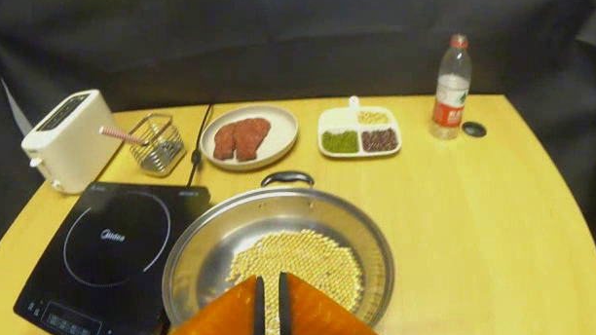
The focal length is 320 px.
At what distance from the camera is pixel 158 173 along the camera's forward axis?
0.574 m

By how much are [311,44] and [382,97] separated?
228 mm

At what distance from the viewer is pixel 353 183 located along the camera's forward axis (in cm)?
53.9

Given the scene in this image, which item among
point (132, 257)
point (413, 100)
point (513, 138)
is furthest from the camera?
point (413, 100)

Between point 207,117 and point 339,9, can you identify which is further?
point 207,117

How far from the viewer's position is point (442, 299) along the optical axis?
0.351m

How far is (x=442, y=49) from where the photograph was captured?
0.615m

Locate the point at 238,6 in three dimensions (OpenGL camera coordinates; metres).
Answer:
(-0.121, 0.393, -0.582)

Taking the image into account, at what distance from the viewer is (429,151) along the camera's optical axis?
1.867ft

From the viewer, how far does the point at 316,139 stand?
642 mm

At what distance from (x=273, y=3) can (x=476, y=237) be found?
0.626m

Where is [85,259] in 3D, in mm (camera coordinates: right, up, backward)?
(-311, -163, -370)

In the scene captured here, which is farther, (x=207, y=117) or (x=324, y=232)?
(x=207, y=117)

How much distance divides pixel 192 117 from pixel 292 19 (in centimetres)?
37.3

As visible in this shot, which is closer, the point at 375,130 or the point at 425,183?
the point at 425,183

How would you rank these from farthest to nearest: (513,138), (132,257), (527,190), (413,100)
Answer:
(413,100) → (513,138) → (527,190) → (132,257)

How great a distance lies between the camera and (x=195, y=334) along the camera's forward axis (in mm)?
90

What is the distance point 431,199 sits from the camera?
0.484 metres

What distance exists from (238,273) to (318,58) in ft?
1.768

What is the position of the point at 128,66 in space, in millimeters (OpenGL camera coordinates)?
(-436, 295, -685)

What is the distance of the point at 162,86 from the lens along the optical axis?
0.740 metres

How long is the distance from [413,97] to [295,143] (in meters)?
0.328

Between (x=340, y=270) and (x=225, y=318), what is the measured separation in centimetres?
29.4
